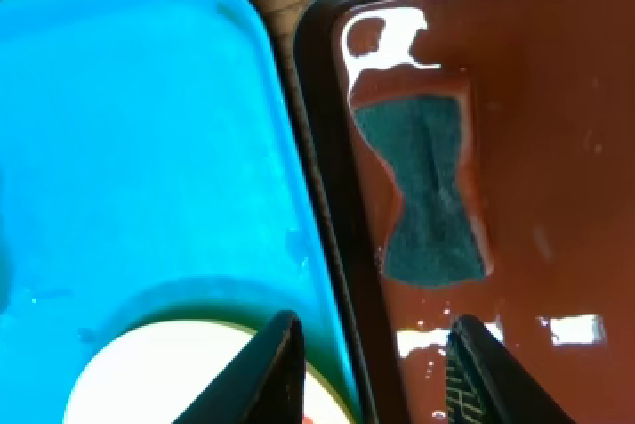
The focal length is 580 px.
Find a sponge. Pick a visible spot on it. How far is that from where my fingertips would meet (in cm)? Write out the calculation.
Where the fingertips would meet: pixel (371, 345), depth ≈ 9.5 cm
Sponge: pixel (415, 125), depth ≈ 24.3 cm
Ahead = object depth - fingertip depth = 24.3 - 9.5 = 14.8 cm
Right of the fingertips ≈ 1.8 cm
Down from the fingertips ≈ -3.8 cm
Total distance = √(ahead² + right² + down²) = √(14.8² + 1.8² + (-3.8)²) = 15.4 cm
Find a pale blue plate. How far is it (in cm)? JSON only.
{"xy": [59, 198], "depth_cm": 31.8}
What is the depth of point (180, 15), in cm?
28.0
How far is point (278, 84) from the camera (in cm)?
26.9
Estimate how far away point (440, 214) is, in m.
0.252
